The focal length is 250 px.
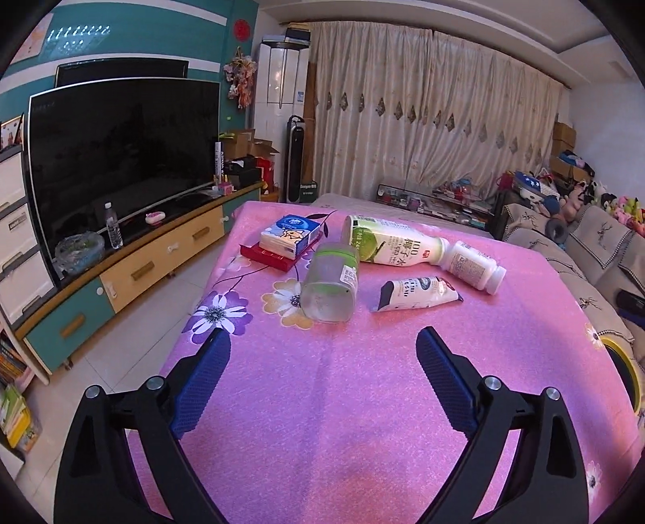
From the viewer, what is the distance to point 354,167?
266.2 cm

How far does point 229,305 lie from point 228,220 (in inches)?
64.82

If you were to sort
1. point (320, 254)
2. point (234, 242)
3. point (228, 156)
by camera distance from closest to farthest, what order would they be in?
point (320, 254)
point (234, 242)
point (228, 156)

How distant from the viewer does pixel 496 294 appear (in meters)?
0.282

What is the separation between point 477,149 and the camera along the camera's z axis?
2106mm

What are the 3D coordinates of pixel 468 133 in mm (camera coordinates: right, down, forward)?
(1600, -1435, 2056)

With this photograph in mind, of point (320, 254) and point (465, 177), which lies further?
point (465, 177)

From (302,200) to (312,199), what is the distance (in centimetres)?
12.0

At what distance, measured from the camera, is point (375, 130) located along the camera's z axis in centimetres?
240.9

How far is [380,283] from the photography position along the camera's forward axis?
284 mm

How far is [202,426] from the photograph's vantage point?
0.423ft

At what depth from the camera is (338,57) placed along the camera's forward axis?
2.033 m

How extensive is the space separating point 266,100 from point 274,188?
919 mm

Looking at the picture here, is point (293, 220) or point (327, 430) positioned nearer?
point (327, 430)

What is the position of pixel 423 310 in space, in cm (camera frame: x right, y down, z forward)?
(11.1, 4.8, 24.9)

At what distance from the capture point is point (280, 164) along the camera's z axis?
229.7 cm

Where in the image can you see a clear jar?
[330, 286]

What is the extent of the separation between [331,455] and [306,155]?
268.7cm
